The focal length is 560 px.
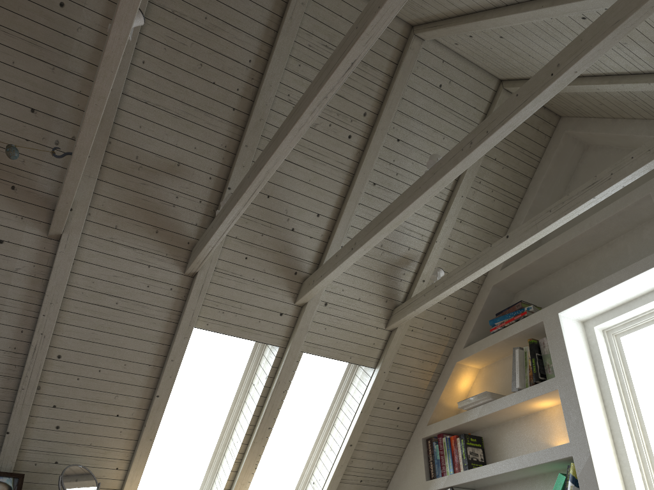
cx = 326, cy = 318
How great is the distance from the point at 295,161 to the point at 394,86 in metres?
0.60

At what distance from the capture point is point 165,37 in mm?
2293

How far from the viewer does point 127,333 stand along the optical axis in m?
2.69

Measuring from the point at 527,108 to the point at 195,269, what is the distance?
5.19ft

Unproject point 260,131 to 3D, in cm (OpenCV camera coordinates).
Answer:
(-30, -84, 254)

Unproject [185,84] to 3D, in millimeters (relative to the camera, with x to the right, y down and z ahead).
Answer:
(-601, -993, 2387)

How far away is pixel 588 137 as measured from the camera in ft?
10.1

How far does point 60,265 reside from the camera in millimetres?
2421

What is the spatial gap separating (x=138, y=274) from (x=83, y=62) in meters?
0.90

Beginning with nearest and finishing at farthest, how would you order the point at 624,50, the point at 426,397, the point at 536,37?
the point at 624,50 < the point at 536,37 < the point at 426,397

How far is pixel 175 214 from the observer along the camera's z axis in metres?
2.57

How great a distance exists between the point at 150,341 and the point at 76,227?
642 mm

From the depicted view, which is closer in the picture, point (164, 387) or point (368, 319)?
point (164, 387)

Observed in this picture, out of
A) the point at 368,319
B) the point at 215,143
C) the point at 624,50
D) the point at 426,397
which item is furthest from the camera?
the point at 426,397

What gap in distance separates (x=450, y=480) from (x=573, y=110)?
7.08 ft

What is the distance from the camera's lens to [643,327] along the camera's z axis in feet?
9.22

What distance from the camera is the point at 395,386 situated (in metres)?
3.45

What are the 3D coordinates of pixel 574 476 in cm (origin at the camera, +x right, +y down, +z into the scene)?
(116, 75, 264)

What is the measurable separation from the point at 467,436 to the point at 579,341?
86 centimetres

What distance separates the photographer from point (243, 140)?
2.52 metres

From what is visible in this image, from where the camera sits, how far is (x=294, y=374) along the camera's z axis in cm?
344

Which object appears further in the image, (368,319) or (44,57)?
(368,319)

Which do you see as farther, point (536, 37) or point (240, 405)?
point (240, 405)
